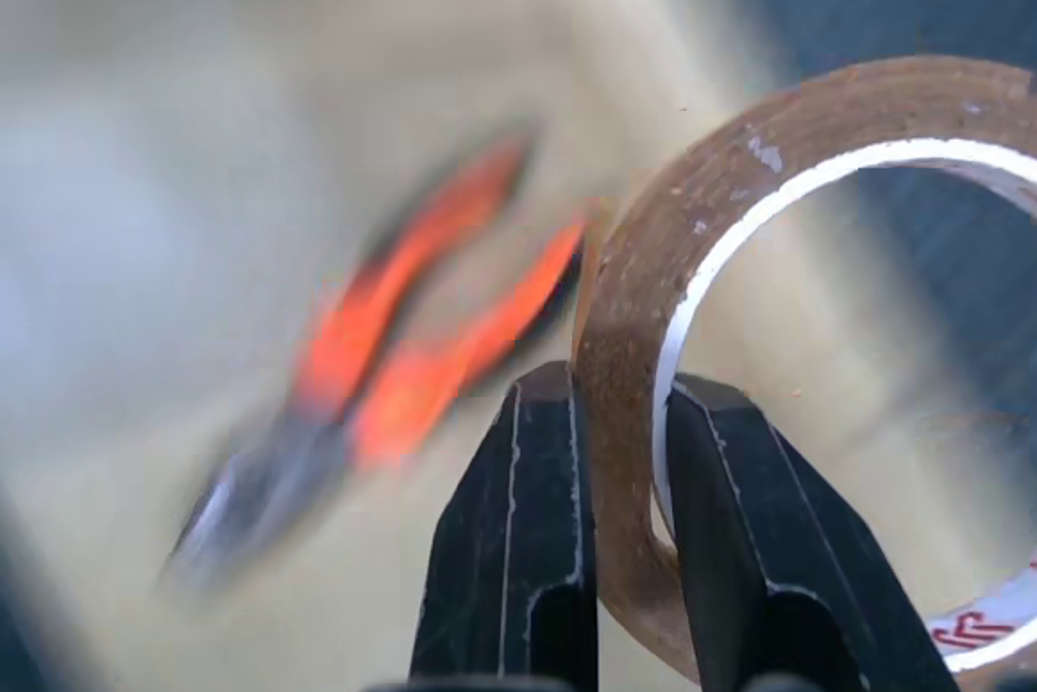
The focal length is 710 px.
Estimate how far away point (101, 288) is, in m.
0.17
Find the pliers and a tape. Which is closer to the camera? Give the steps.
Pliers: at (370, 392), depth ≈ 19.2 cm
Tape: at (978, 122), depth ≈ 10.0 cm
Compare the depths: 10.0 < 19.2
Answer: tape
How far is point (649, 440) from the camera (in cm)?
9.7
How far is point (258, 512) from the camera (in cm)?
17.6
